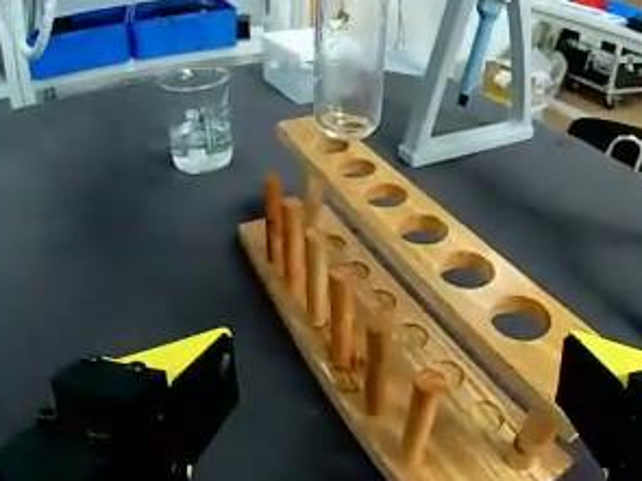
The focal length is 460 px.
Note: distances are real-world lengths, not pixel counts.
**Please compute the straight-line distance between point (364, 447) and point (310, 136). Reply in plain English.**
About 172 mm apart.

**Give the depth of point (310, 136) relative to the camera. Reply in plain English.**
Close to 265 mm.

**How much more depth does point (558, 218) have than point (632, 266)? Reply in plain English.**
By about 55 mm.

